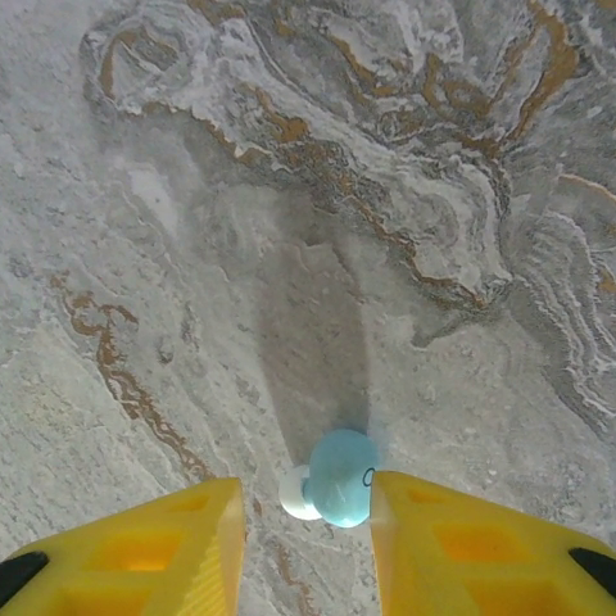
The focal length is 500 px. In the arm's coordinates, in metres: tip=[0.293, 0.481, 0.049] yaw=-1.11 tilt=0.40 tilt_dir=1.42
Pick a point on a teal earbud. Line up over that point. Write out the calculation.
Teal earbud: at (339, 478)
Going straight down, the gripper lands at: (330, 458)
Error right in the picture: about 0.003 m
Error up in the picture: about -0.004 m
Picture right, in the arm's axes = (cos(yaw), sin(yaw)) = (cos(-1.11), sin(-1.11)) = (0.445, -0.896)
Picture up, in the arm's axes = (-sin(yaw), cos(yaw)) = (0.896, 0.445)
Move = error right * picture right + error up * picture up = 0.003 * (0.445, -0.896) + (-0.004) * (0.896, 0.445) = (-0.002, -0.004) m
New position = tip + move = (0.293, 0.481) + (-0.002, -0.004) = (0.291, 0.477) m
Distance to move = sqrt((-0.002)^2 + (-0.004)^2) = 0.004 m
Already lined up (within 0.02 m)? 0.004 < 0.02, so yes
